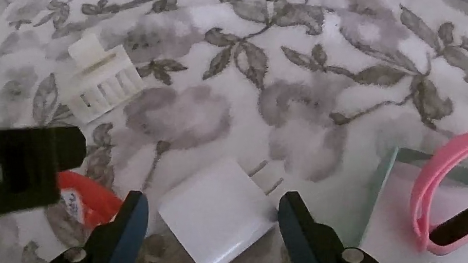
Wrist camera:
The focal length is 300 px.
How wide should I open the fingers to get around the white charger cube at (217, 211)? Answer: 4.0 centimetres.
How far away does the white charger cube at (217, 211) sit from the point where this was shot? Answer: 12.0 centimetres.
